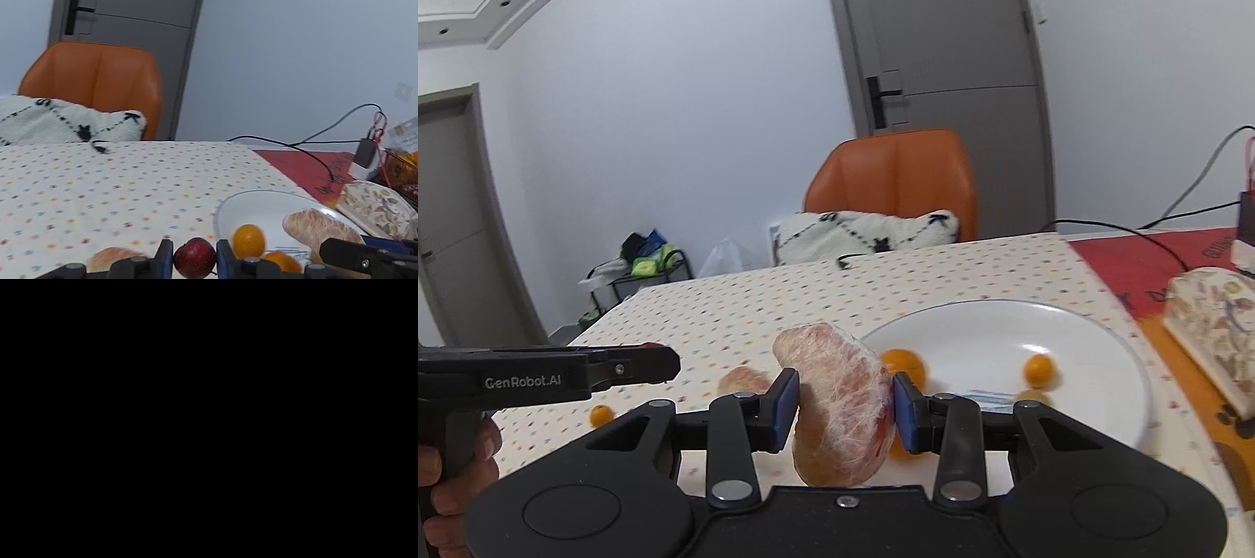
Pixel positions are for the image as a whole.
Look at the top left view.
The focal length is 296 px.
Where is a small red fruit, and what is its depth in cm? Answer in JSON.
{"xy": [194, 257], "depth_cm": 13.4}
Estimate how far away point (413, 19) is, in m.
0.630
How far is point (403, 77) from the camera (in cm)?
70.8
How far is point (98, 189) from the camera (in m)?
0.381
